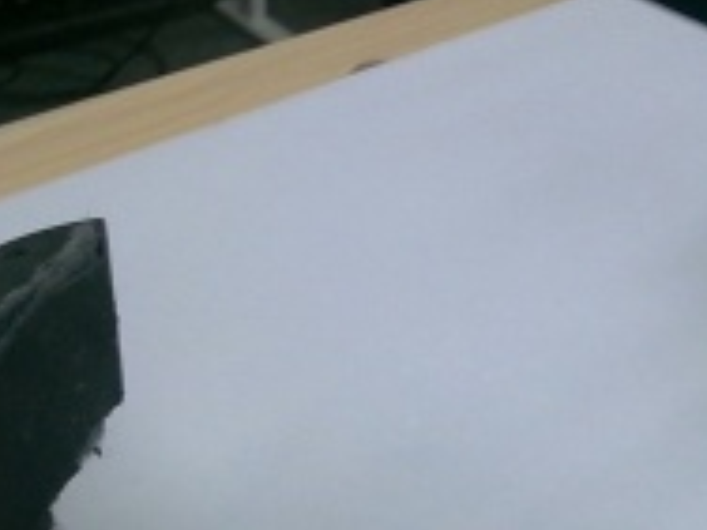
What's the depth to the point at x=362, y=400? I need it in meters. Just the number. 0.347
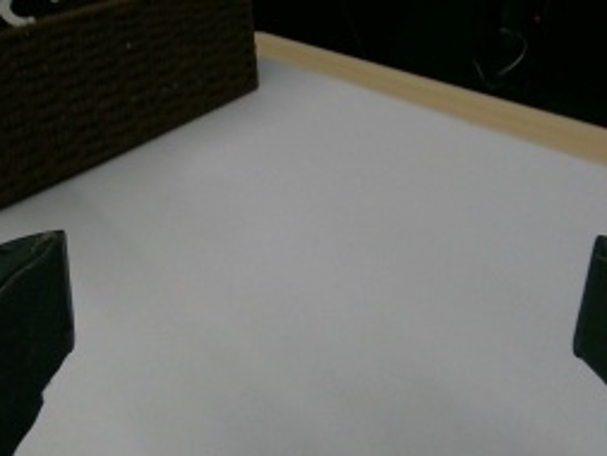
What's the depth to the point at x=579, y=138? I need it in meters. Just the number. 0.470
